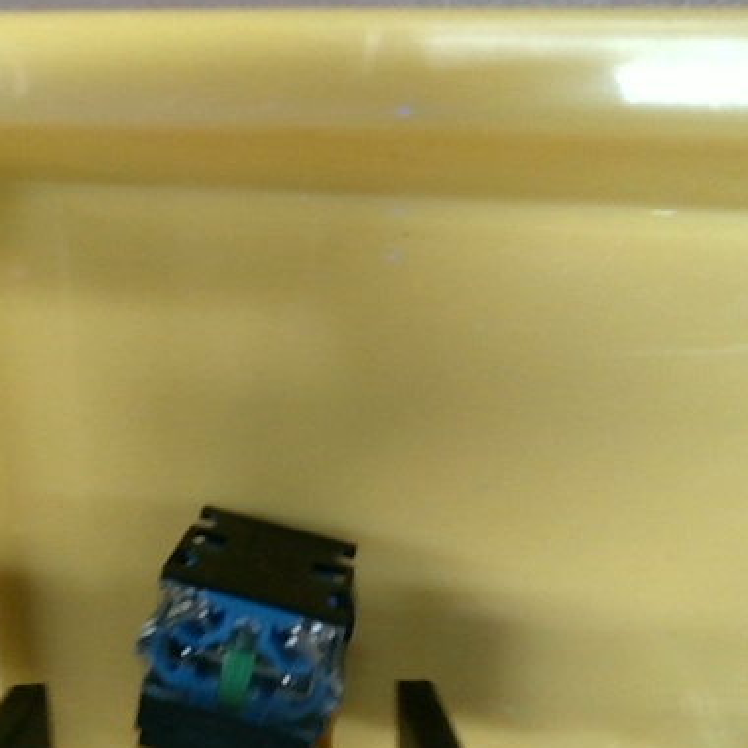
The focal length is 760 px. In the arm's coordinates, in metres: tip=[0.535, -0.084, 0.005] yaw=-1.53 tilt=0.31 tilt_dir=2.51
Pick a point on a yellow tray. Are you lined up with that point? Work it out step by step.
Yellow tray: at (510, 302)
Spot straight below the gripper: (222, 709)
Error right in the image ≈ 0.052 m
Error up in the image ≈ 0.089 m
Image right, in the arm's axes = (cos(yaw), sin(yaw)) = (cos(-1.53), sin(-1.53)) = (0.041, -0.999)
Image up, in the arm's axes = (-sin(yaw), cos(yaw)) = (0.999, 0.041)
Move = error right × image right + error up × image up = 0.052 × (0.041, -0.999) + 0.089 × (0.999, 0.041) = (0.091, -0.048) m
Goal = tip + move = (0.535, -0.084) + (0.091, -0.048) = (0.626, -0.132) m
Distance to move = √(0.091² + (-0.048)²) = 0.103 m
Lined up (within 0.02 m)? 0.103 ≥ 0.02, so no
